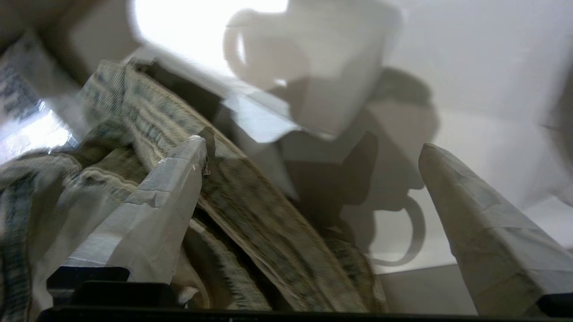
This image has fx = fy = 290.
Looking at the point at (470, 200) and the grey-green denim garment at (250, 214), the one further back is the grey-green denim garment at (250, 214).
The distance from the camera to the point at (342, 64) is 166 mm.
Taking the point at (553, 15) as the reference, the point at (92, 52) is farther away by 68 mm.
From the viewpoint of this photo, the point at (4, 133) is 191 mm away.
